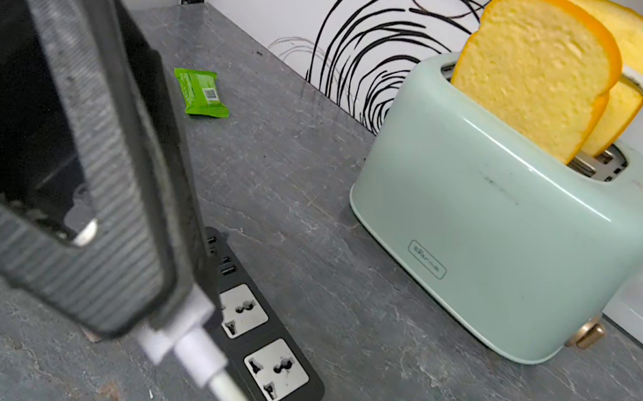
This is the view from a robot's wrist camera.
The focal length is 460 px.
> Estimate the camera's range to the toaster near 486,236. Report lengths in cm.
About 37.1cm.
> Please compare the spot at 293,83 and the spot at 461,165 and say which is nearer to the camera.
Should be the spot at 461,165.
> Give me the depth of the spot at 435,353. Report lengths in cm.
It's roughly 40.1cm from the lens.
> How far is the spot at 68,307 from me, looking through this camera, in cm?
Maybe 7.2cm.
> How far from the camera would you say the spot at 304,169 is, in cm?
About 52.3cm.
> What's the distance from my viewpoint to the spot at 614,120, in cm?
Roughly 37.3cm.
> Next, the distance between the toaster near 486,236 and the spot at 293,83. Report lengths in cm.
That's roughly 37.8cm.
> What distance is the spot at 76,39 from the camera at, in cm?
7.5cm.
